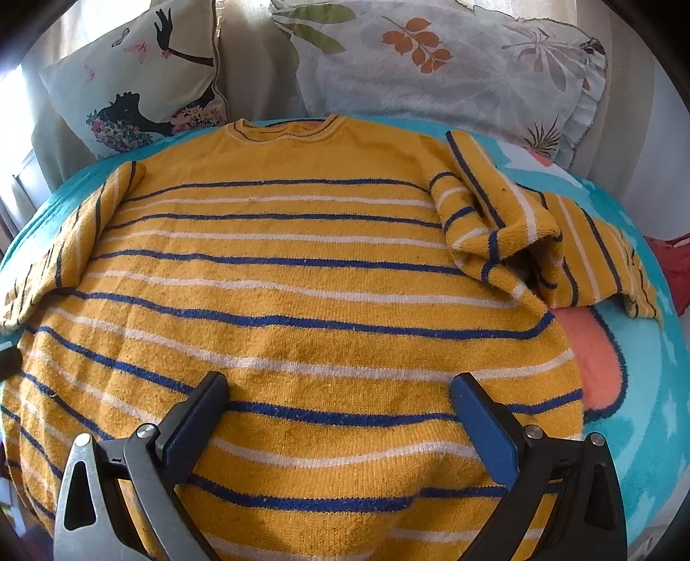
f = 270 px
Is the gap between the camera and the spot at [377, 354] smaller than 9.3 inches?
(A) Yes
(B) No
(A) Yes
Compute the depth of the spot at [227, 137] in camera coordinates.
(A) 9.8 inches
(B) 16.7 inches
(A) 9.8 inches
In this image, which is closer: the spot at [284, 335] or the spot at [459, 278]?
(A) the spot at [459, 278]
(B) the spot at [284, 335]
(B) the spot at [284, 335]
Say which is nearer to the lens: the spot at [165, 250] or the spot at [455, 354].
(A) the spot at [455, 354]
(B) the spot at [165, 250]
(A) the spot at [455, 354]
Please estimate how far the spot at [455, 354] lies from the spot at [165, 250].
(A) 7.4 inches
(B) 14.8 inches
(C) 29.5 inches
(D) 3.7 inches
(A) 7.4 inches
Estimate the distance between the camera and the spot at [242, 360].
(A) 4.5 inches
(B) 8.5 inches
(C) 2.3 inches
(A) 4.5 inches
